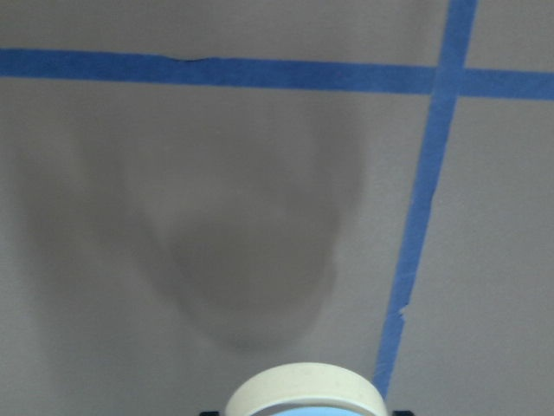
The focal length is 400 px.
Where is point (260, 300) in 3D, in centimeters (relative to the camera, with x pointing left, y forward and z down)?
(0.8, 18.7, 4.2)

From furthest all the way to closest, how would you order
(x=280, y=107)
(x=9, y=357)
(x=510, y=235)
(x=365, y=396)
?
(x=9, y=357) > (x=510, y=235) > (x=280, y=107) > (x=365, y=396)

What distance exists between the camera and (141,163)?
0.16 metres

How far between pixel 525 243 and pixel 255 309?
0.406 ft

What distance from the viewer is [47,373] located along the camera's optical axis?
206 millimetres

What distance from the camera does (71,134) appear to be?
15.4 centimetres

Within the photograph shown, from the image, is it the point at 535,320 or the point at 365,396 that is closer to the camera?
the point at 365,396

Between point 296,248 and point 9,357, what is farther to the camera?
point 9,357

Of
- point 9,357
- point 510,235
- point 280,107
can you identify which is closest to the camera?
point 280,107

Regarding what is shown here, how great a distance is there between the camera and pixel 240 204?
167 millimetres

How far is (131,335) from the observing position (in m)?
0.20

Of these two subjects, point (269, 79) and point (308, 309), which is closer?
point (269, 79)

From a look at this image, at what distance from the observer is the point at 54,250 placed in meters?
0.18

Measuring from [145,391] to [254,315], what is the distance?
0.08 m

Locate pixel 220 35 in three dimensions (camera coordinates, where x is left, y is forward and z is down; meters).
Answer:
(0.020, 0.140, -0.061)

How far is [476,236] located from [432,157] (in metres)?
0.04

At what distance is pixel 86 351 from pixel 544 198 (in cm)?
22.2

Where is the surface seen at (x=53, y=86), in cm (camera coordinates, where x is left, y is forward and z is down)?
(8.2, 14.7, -4.5)

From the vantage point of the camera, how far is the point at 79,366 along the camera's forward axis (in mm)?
204

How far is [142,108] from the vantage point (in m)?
0.15

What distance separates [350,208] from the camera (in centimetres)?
16.8

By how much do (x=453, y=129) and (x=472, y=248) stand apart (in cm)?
5.5

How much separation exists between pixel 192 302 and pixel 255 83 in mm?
103
